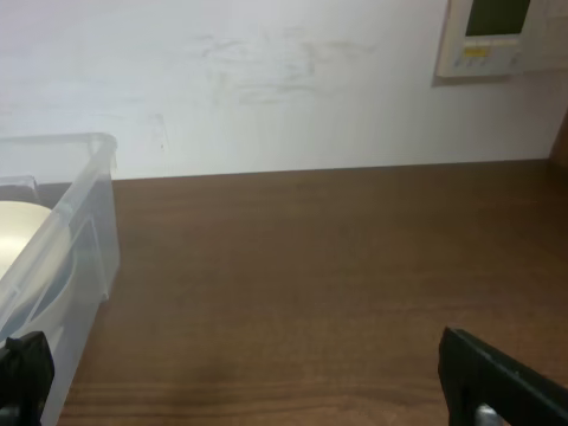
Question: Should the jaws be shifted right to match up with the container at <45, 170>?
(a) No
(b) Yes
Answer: (a) No

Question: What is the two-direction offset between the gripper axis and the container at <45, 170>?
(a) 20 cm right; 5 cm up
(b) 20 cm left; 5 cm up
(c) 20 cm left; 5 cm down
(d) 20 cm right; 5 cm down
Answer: (c) 20 cm left; 5 cm down

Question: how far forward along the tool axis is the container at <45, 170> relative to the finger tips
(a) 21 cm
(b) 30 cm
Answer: (b) 30 cm

